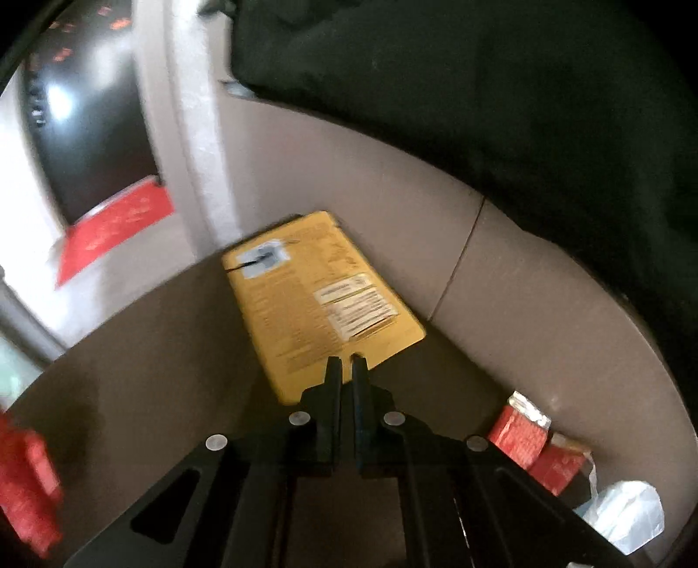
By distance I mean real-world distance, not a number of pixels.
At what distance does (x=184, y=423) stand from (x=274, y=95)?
266 millimetres

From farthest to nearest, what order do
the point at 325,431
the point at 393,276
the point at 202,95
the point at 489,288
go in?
the point at 202,95
the point at 393,276
the point at 489,288
the point at 325,431

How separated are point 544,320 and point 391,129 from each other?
0.120m

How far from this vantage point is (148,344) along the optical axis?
153 mm

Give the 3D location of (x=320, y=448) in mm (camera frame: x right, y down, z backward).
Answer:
(-7, 43, -68)

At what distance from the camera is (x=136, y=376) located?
0.137 metres

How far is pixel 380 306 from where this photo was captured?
6.95 inches

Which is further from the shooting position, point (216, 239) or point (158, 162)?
point (216, 239)

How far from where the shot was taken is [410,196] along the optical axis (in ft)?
0.475

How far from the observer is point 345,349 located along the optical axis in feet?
0.518

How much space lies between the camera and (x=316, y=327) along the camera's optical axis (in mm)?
166

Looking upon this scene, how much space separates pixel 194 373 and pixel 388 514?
138mm

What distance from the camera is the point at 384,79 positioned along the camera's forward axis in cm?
9.2

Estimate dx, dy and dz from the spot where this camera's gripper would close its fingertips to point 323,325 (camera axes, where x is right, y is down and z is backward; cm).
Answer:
(-1.5, -1.8, -3.8)

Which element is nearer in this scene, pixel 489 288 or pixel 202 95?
pixel 489 288

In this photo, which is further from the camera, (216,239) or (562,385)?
(216,239)

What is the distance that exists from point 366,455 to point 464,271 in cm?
11.0

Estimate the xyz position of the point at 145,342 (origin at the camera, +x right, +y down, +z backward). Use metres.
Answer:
(-0.145, 0.033, -0.154)

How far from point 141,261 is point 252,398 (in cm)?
116.1

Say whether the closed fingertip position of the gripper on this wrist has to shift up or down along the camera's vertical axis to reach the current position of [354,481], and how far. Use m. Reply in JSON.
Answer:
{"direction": "down", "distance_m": 0.057}

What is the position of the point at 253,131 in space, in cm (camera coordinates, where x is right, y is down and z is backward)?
(-11.5, -20.3, -27.4)

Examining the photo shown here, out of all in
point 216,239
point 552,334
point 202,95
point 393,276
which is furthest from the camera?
point 216,239

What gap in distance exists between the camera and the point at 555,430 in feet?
0.381

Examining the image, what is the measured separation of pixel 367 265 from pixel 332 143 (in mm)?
95

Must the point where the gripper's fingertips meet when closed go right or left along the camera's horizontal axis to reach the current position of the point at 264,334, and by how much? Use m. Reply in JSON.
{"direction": "left", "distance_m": 0.052}

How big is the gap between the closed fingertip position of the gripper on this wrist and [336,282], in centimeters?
7.5

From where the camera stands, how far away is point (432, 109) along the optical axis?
8.5cm
